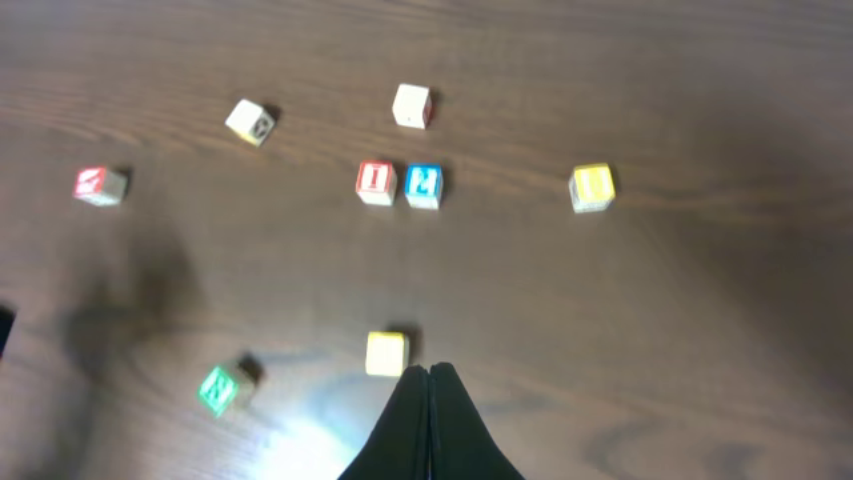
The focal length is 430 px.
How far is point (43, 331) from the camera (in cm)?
44.4
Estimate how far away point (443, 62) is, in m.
0.469
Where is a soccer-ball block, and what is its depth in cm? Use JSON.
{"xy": [101, 184], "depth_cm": 45.1}
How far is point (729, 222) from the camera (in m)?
0.378
